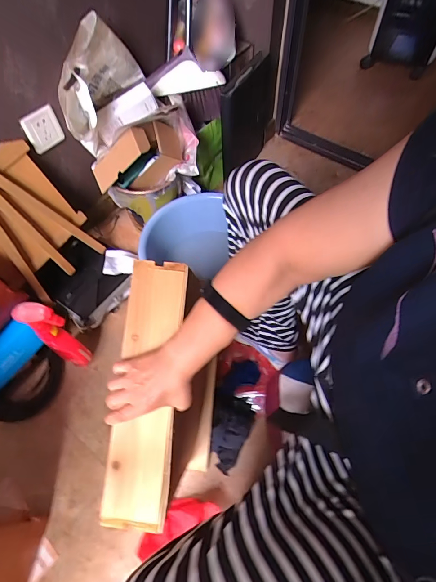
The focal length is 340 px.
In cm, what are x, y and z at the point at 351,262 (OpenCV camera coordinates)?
(13.0, -2.8, 32.8)

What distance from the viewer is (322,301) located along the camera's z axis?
19.26 inches

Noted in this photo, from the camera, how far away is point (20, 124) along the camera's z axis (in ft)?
2.603

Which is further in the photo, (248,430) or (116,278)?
(116,278)

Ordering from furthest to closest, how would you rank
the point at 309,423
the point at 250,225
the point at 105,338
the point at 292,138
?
the point at 292,138
the point at 105,338
the point at 250,225
the point at 309,423

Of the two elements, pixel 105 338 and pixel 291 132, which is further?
pixel 291 132

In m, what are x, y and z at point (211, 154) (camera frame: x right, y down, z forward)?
(-0.020, -0.449, 1.110)

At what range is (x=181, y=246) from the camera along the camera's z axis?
1046 millimetres

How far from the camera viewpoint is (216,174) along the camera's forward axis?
3.960ft

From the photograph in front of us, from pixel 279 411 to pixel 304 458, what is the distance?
9.5cm

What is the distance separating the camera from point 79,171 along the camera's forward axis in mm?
984

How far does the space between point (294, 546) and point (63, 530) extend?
2.008 feet

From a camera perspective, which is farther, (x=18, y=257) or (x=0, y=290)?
(x=18, y=257)

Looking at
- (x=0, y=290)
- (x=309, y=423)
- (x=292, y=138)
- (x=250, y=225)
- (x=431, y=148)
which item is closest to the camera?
(x=431, y=148)

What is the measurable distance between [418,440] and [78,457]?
2.516ft

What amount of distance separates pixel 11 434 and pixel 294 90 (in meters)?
1.416

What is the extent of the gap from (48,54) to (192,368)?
2.463 feet

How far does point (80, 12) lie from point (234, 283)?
28.49 inches

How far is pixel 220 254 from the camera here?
3.706ft

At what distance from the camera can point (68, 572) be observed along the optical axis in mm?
668

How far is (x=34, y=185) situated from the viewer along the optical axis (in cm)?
84.3

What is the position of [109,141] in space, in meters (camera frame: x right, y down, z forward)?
(-0.301, -0.416, 0.940)

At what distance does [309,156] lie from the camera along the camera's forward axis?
1.283m
